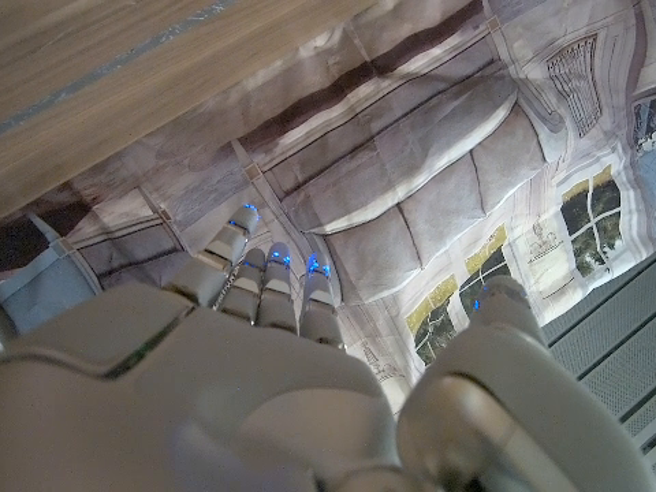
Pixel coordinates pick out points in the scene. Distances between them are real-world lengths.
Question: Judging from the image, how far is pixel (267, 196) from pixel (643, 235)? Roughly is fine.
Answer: 1.00 meters.

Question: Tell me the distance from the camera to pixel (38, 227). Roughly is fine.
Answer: 0.49 meters.

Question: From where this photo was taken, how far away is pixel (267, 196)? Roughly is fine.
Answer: 0.54 meters.

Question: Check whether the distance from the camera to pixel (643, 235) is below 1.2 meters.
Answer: Yes.

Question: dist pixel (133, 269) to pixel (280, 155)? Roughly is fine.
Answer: 0.33 meters.

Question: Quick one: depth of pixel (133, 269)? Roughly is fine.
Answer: 0.53 meters.

